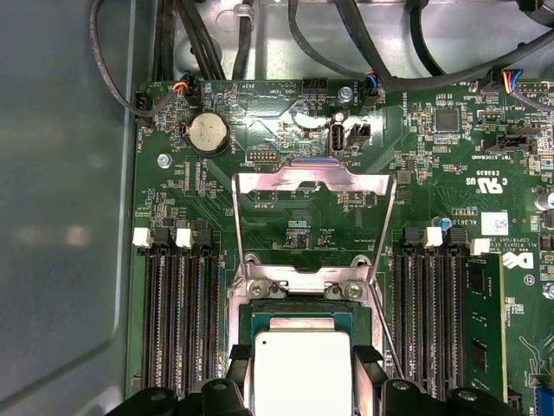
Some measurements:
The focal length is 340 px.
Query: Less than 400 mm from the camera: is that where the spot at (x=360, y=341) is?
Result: Yes
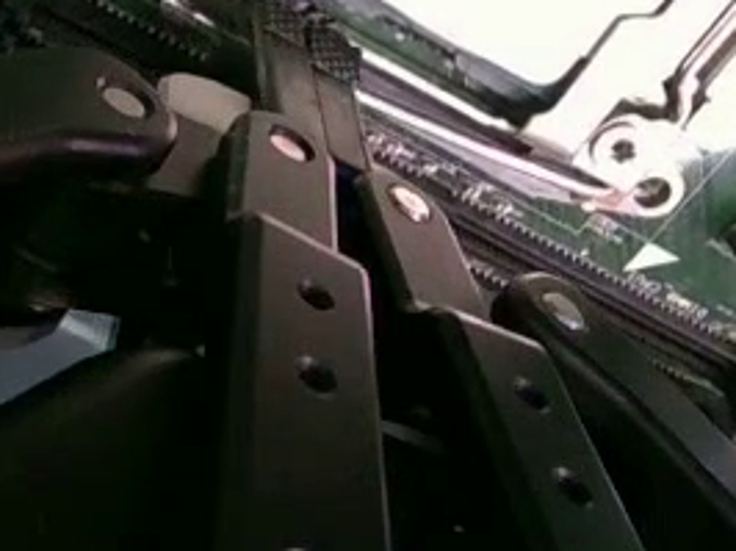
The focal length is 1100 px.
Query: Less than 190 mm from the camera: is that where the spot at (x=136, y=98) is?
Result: Yes
